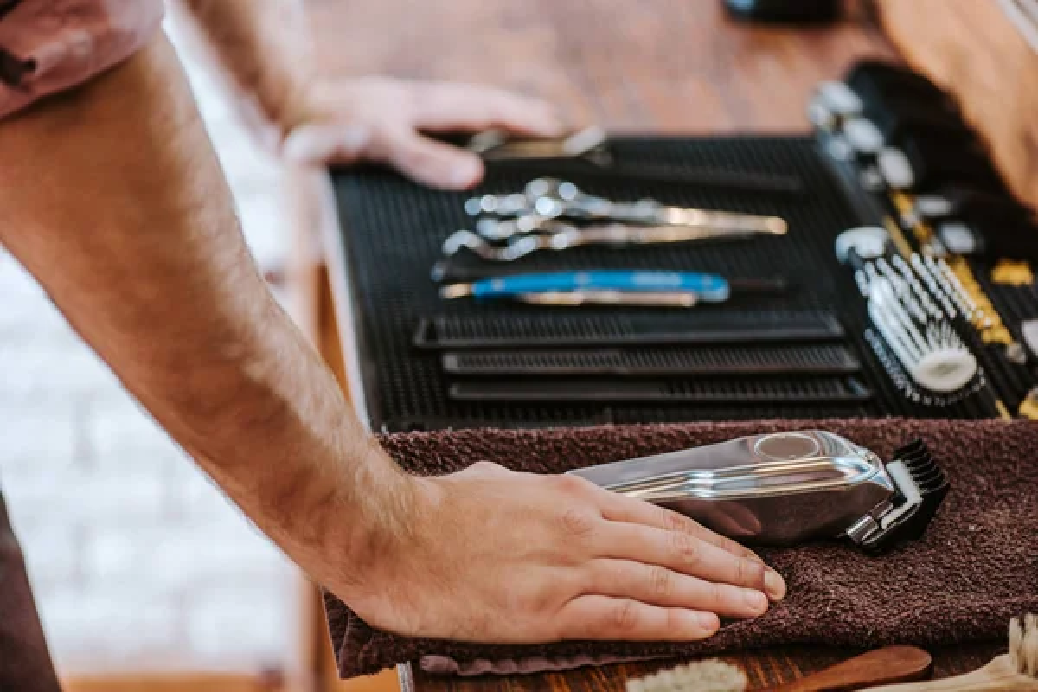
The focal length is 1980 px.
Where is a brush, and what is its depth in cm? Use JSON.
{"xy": [910, 312], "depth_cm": 85.8}
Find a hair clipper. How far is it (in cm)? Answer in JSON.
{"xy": [788, 486], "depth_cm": 73.5}
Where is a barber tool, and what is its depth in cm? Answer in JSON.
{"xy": [628, 331], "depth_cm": 87.2}
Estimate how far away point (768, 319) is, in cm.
88.5
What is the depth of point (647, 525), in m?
0.740
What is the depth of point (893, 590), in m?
0.729
